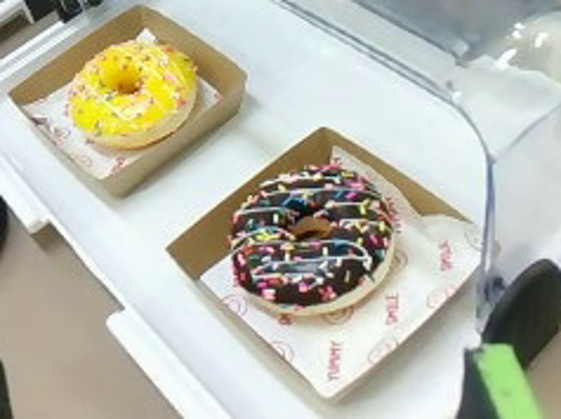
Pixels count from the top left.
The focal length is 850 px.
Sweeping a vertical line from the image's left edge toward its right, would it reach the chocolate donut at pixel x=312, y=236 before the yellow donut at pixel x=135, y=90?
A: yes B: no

B

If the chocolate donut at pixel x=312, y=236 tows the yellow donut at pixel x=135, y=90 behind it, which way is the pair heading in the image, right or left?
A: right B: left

A

